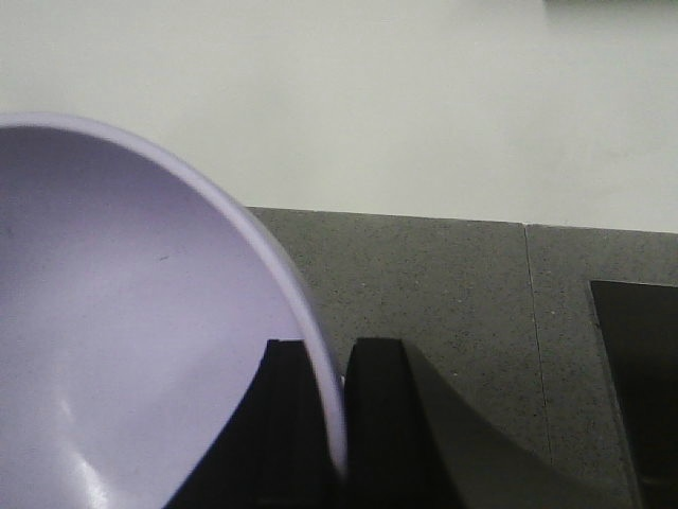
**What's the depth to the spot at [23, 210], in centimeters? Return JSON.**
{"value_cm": 14}

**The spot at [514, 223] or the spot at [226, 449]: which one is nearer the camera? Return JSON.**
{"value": "spot at [226, 449]"}

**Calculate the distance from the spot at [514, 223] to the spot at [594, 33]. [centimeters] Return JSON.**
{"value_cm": 24}

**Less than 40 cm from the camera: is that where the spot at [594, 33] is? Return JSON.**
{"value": false}

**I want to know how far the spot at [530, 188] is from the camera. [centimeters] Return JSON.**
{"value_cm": 64}

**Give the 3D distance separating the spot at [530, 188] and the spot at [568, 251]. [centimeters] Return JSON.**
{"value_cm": 9}

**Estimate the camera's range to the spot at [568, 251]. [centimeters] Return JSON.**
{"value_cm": 62}

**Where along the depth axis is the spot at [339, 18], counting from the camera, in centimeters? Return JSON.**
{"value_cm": 57}

